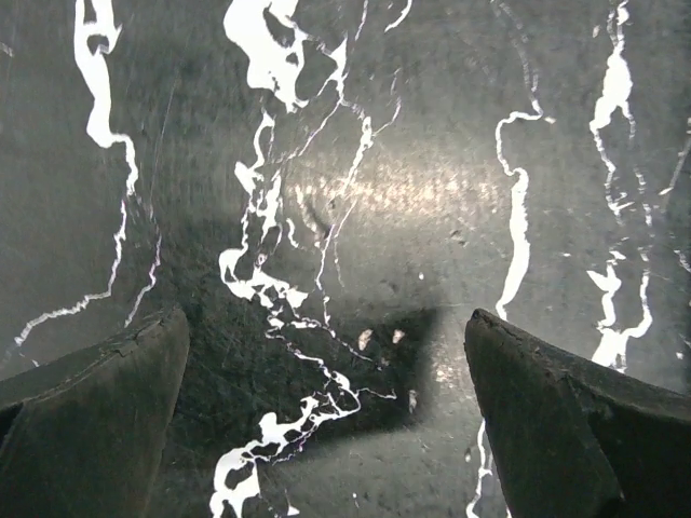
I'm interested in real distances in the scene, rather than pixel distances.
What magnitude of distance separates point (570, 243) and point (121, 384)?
15.3 cm

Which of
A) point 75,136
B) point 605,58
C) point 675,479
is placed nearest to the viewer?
point 675,479

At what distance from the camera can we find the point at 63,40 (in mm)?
141

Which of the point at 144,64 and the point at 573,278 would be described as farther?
the point at 573,278

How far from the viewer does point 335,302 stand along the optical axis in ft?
0.520

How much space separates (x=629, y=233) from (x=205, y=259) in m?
0.154

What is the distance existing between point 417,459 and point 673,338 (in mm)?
109

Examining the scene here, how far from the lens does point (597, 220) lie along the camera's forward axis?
0.569 ft

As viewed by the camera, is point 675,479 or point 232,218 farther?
point 232,218

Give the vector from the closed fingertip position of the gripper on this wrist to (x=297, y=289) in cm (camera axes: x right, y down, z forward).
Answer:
(-1.0, -0.9, 0.7)

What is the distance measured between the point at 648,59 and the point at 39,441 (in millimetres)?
217

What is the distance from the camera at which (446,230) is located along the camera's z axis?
0.164m

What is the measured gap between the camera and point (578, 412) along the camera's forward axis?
8.4 centimetres

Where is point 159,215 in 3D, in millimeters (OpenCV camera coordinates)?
(-60, -14, 148)

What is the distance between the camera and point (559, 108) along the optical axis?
0.555 ft

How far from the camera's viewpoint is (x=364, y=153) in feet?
0.519

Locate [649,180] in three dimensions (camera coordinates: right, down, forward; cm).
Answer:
(11.4, -2.9, 17.6)

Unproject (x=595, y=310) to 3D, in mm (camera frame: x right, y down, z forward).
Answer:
(93, 19, 175)

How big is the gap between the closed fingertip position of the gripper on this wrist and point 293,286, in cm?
1.6

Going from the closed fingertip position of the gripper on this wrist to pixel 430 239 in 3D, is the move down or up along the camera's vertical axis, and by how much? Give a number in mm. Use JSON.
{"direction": "up", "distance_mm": 26}

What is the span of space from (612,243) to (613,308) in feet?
0.080

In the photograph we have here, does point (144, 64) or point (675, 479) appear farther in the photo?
point (144, 64)

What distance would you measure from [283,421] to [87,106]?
120 millimetres

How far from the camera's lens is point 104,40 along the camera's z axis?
14.3cm

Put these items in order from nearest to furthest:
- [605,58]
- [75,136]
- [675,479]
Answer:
[675,479] → [75,136] → [605,58]

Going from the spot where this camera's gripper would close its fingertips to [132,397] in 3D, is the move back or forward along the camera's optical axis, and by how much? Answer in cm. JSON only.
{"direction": "back", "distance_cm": 4.3}

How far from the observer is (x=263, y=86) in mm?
152
